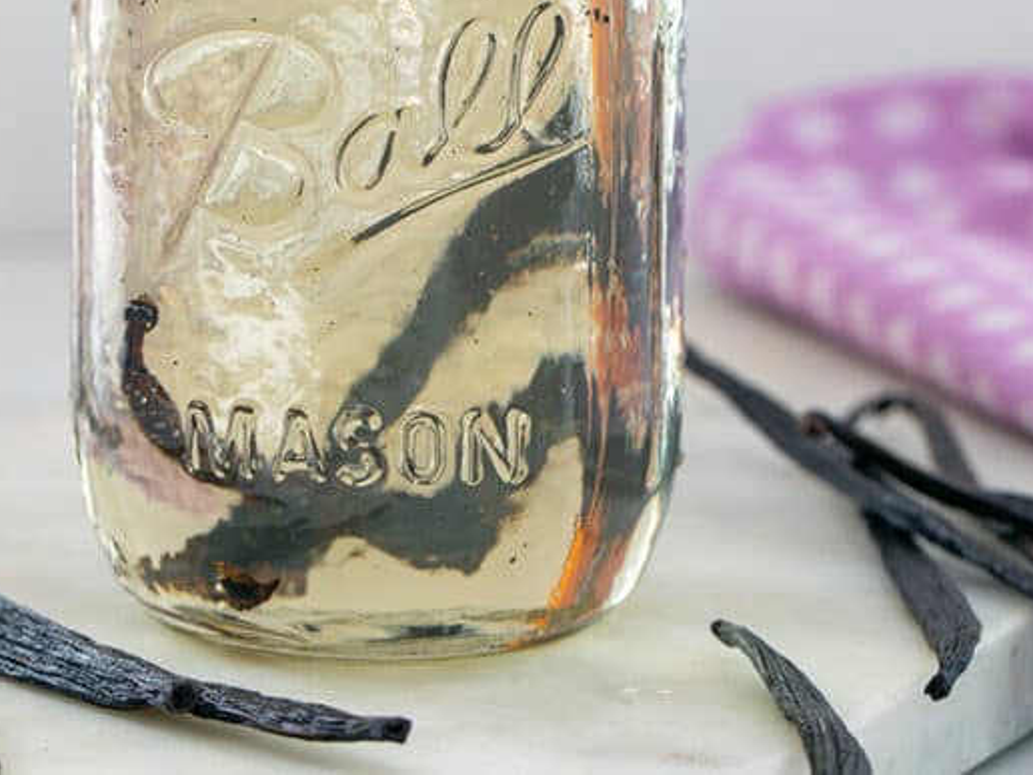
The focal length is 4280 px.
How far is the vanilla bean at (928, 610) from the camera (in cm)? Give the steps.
Opposite edges: (869, 511), (939, 700)
Actual span ≈ 2.6 cm
Span in pixels = sqrt((939 - 869)^2 + (700 - 511)^2) = 202 px
Depth = focal length * actual span / span in pixels = 4280 * 2.6 / 202 = 55.1 cm
